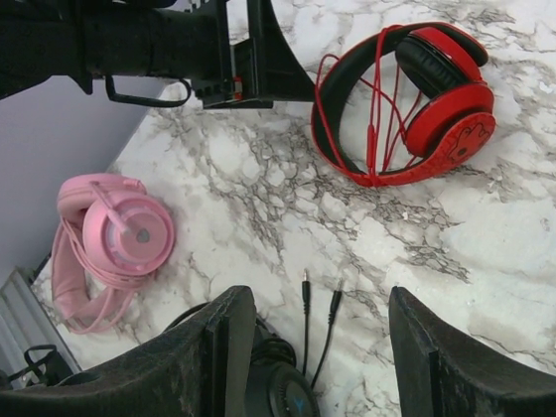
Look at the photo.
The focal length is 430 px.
The red ear cup at (468, 98) lies to the gripper's right.
Measured from the fingertips, the pink headphones are 41.8 centimeters away.
Relative to the gripper, the red headset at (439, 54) is on the right.
The red ear cup at (468, 98) is at a depth of 35.8 centimeters.
The camera is separated from the red headset by 37.5 centimeters.
